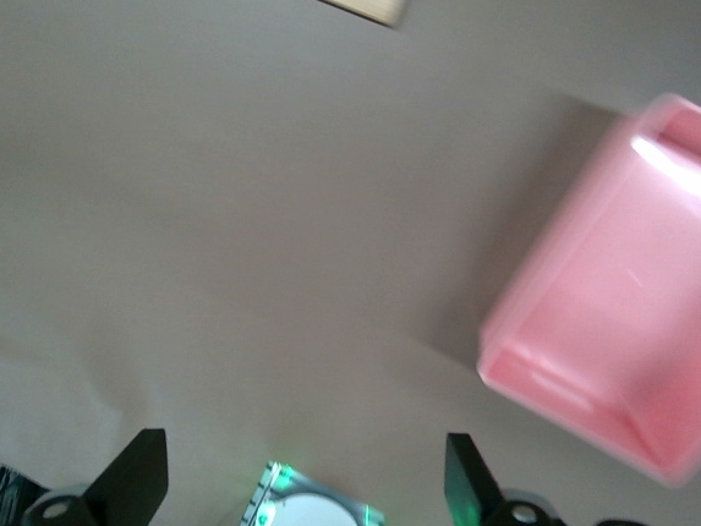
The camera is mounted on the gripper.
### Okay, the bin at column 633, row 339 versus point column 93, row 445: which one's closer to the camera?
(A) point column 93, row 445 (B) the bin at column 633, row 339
B

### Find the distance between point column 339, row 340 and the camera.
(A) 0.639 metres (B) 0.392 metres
A

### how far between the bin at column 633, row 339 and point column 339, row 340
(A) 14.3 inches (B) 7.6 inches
A

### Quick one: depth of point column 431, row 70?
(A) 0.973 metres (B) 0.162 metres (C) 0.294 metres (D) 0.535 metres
D

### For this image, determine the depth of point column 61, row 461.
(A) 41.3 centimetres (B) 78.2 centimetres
B

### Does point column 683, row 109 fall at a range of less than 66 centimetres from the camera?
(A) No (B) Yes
B

